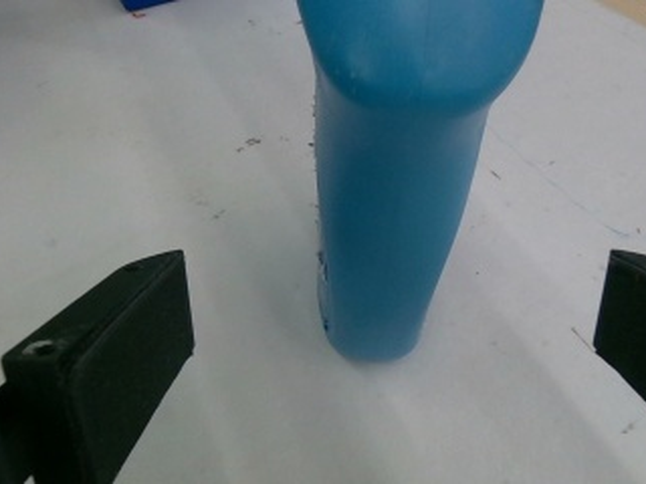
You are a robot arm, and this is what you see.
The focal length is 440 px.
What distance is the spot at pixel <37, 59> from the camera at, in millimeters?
337 mm
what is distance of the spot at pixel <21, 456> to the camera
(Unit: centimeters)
6 cm
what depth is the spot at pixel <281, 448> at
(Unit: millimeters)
178 mm
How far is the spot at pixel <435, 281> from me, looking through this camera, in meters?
0.15 m
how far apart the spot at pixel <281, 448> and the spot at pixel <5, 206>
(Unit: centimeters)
21 cm
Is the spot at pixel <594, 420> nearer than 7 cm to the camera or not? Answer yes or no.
no
